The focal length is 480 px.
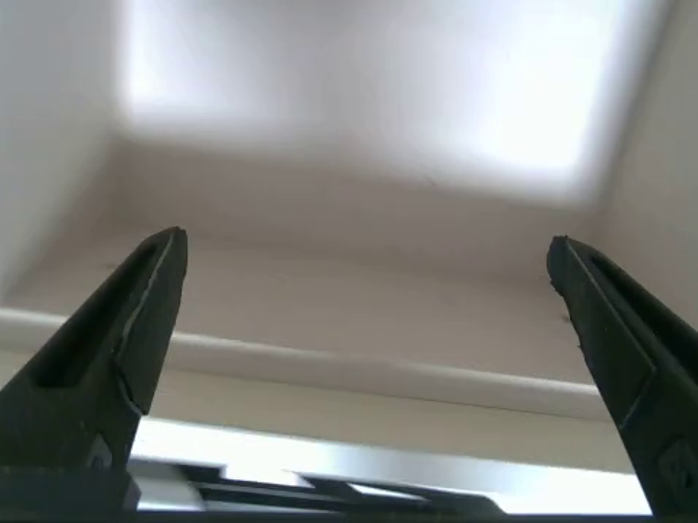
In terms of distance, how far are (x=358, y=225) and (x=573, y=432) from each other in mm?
187

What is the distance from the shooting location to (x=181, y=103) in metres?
0.31

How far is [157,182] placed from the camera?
324mm

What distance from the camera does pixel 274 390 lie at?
0.658ft

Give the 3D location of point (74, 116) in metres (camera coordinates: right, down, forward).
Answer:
(-0.150, -0.079, 0.253)

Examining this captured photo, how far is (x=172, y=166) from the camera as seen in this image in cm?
32.2

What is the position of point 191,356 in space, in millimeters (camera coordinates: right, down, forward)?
(-68, 41, 202)

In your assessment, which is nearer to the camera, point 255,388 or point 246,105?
point 255,388

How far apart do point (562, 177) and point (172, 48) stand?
27.3 cm

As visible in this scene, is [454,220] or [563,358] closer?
[563,358]

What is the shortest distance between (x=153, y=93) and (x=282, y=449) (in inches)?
9.71

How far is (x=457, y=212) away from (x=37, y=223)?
254 millimetres

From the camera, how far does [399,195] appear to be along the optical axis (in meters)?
0.33

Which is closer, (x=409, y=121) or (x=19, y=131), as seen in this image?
(x=19, y=131)

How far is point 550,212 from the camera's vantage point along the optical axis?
0.33 meters

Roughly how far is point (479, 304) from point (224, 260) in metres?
0.16

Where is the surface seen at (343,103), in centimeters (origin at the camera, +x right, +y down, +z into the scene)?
(-0.3, -10.5, 31.6)

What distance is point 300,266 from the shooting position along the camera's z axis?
0.31 m

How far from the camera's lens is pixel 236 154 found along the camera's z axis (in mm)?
321

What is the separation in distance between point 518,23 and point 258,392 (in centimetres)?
27.1

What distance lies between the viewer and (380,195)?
331 millimetres
